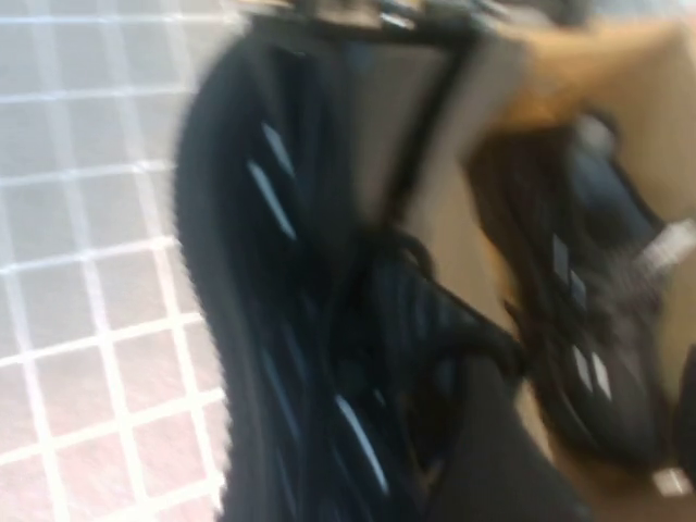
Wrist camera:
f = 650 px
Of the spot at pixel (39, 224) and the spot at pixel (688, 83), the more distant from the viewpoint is the spot at pixel (688, 83).
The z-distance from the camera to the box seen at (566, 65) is 16 inches.
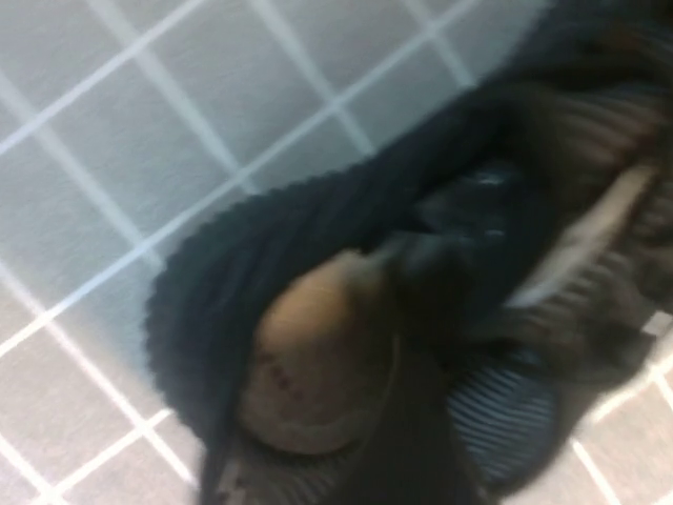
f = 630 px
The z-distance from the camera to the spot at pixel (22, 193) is 8 inches.
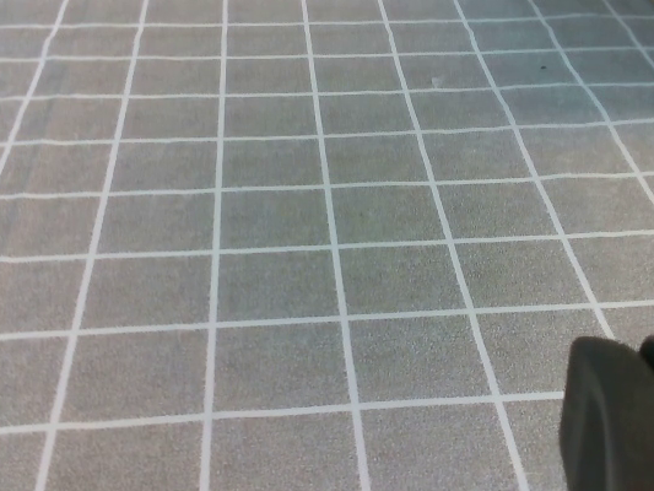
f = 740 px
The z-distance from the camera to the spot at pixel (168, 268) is 12 inches.
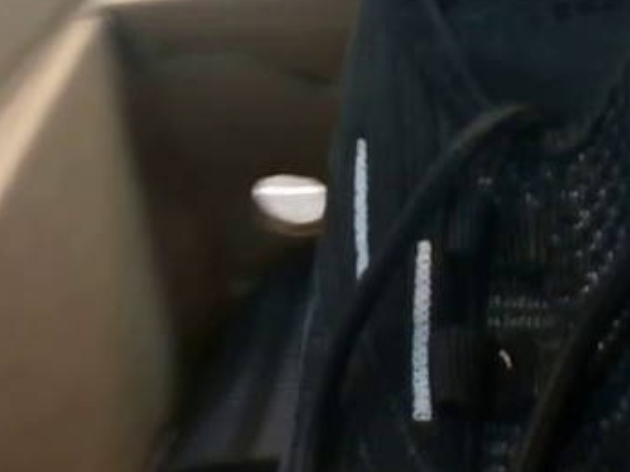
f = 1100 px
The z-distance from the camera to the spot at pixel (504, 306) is 6 inches.
